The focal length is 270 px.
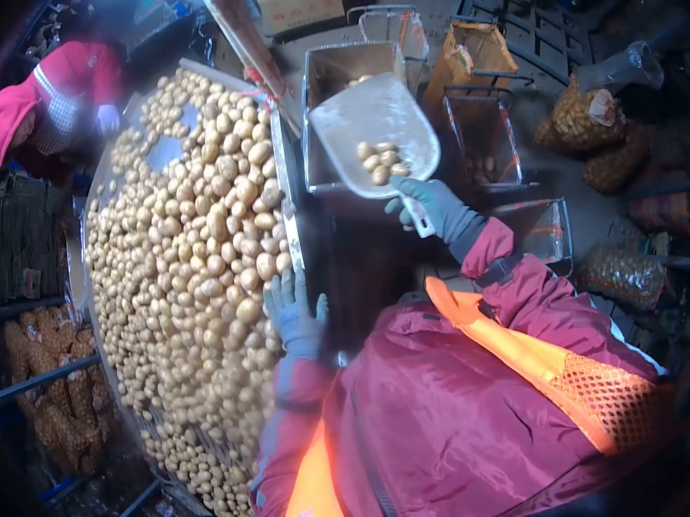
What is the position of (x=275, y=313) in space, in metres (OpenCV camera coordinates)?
(-0.135, 0.105, 0.491)

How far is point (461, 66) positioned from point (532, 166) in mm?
853

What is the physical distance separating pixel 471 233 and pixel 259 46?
507 millimetres

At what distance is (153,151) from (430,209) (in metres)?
0.894

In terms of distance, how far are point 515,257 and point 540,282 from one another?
0.187 ft

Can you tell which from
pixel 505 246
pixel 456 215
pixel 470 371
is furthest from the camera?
pixel 456 215

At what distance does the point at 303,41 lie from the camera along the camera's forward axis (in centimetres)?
130.7

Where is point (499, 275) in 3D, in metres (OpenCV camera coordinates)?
(0.223, 0.027, 0.338)

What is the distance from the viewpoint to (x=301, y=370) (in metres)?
0.423

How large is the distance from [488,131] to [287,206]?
0.811 m

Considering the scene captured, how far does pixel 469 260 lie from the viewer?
359 mm

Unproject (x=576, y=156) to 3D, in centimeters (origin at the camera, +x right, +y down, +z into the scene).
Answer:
(137.6, -60.1, 104.2)

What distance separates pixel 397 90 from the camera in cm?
43.6

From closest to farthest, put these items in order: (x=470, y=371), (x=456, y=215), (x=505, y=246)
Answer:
(x=470, y=371), (x=505, y=246), (x=456, y=215)

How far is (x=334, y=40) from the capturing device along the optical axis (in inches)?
51.28

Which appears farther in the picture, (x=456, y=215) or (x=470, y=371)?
(x=456, y=215)

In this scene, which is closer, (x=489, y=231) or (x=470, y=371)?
(x=470, y=371)

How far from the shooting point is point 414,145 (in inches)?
17.75

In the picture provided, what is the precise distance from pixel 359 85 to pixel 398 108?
0.094 metres

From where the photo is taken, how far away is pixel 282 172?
553 mm

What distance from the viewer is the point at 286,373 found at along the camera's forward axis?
41.6 cm

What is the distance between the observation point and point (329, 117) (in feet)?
1.591
